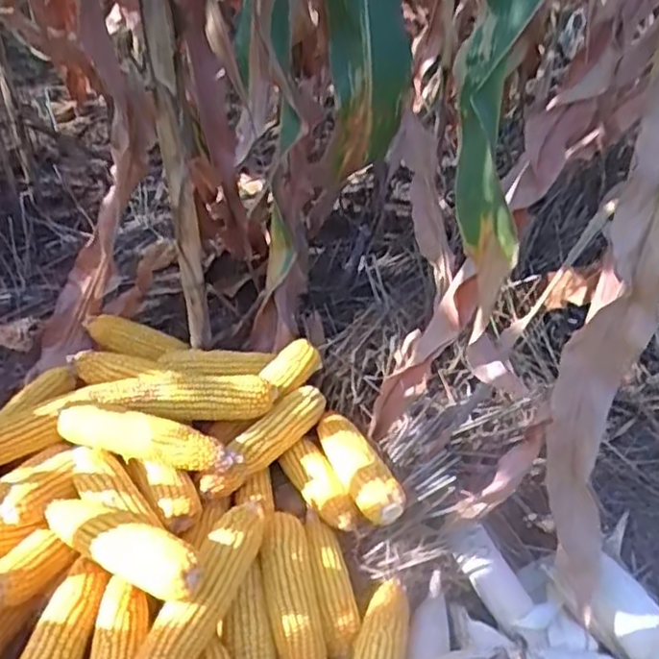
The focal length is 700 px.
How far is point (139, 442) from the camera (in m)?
0.858
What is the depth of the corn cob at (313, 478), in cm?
92.8
